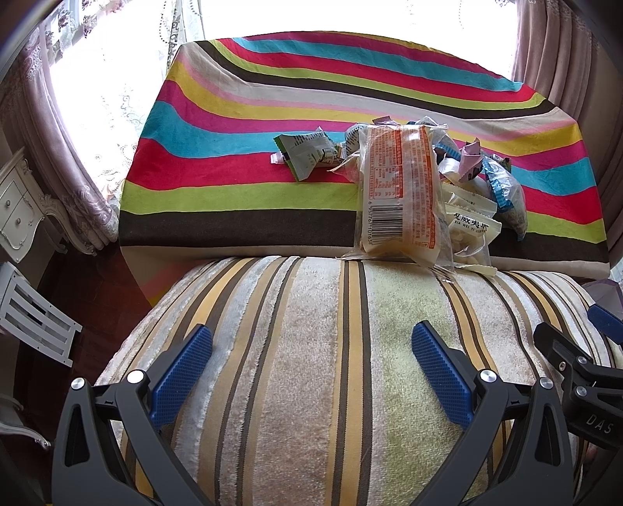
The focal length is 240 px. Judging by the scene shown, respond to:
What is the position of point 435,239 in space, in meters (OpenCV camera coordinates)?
(0.080, -0.012, 0.141)

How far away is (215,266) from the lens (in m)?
0.195

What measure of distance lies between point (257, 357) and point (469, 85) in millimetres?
766

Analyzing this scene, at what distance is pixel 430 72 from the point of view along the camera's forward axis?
1.436ft

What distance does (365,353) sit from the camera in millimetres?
105

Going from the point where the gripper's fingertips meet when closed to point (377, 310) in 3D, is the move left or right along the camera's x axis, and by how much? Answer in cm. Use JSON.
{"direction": "right", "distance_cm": 3.6}

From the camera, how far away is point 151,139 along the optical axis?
24.8cm

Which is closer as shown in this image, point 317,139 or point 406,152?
point 406,152

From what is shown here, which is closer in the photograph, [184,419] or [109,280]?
[184,419]

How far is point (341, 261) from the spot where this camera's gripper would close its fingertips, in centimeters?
6.0

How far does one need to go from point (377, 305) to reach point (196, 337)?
9.7 centimetres

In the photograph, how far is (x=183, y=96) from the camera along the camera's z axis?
0.917 feet

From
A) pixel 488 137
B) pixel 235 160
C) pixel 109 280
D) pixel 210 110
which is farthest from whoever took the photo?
pixel 109 280

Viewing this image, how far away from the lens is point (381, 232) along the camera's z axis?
0.153 metres

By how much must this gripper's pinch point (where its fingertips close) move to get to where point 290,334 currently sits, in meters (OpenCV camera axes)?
(-0.011, 0.004, -0.013)

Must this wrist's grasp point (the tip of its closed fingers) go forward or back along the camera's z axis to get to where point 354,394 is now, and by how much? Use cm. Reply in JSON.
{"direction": "back", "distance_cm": 4.3}

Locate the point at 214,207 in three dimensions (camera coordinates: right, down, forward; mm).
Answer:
(-101, -53, 230)

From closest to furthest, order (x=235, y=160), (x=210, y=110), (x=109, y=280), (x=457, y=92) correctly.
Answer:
(x=235, y=160) → (x=210, y=110) → (x=457, y=92) → (x=109, y=280)

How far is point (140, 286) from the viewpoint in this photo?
10.04 inches

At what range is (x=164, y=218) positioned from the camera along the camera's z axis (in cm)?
22.3

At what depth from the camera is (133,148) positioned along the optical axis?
29.40 inches

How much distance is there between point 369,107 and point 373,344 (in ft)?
1.441

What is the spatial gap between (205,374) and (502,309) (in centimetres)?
17.6

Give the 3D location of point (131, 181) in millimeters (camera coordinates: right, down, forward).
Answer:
(-237, -101, 237)

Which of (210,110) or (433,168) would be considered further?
(210,110)

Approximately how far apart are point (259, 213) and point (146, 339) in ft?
0.497

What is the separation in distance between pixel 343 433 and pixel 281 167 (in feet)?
0.862
